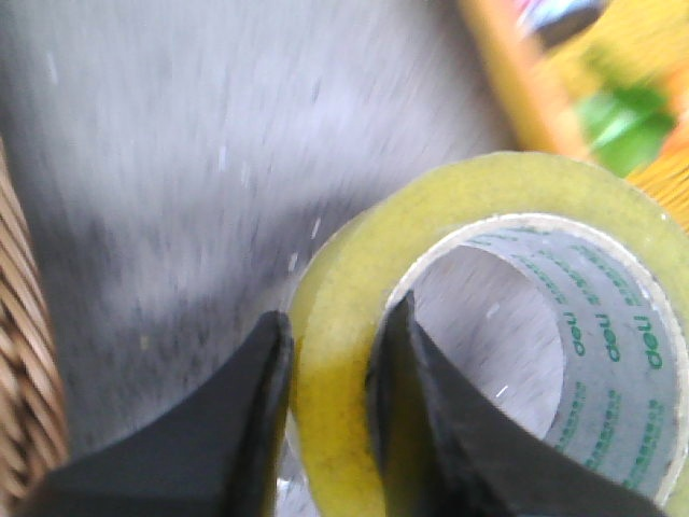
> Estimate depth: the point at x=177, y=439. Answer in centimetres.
About 6.9 cm
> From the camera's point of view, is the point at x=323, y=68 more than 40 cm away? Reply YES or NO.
NO
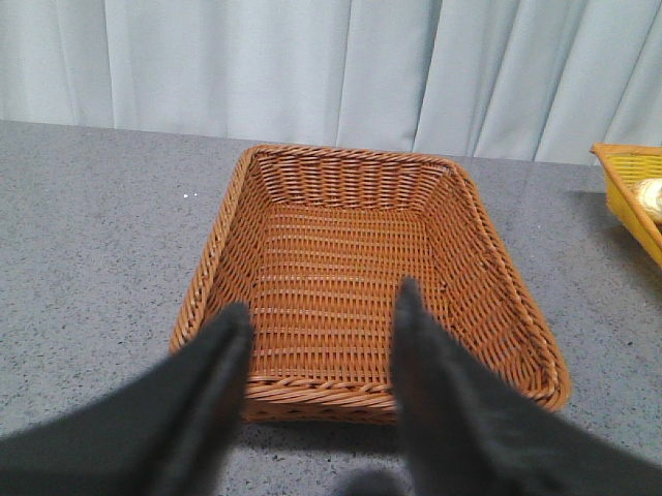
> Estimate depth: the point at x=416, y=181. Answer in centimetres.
About 56.4 cm
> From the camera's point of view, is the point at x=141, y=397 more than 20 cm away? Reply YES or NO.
NO
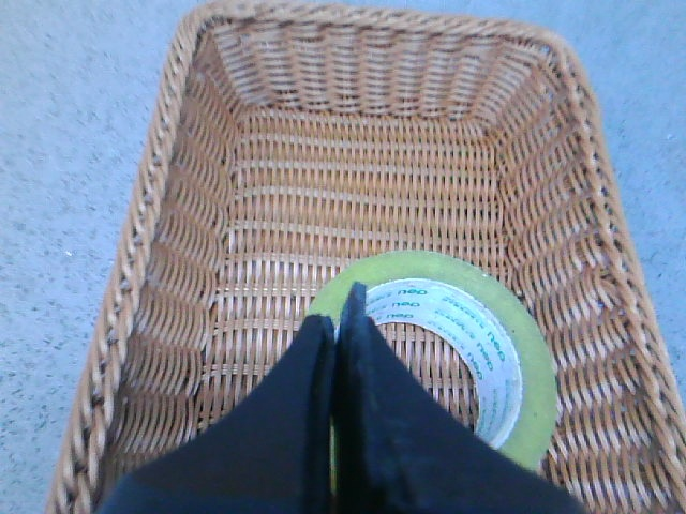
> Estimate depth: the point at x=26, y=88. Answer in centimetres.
About 35.4 cm
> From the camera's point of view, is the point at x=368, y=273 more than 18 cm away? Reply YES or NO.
YES
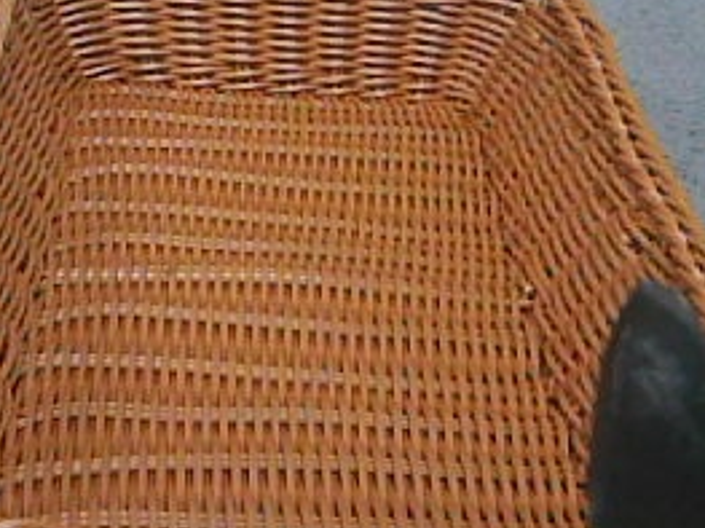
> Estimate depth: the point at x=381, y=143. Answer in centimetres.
About 54.1 cm
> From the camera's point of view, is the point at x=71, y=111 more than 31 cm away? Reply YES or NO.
YES
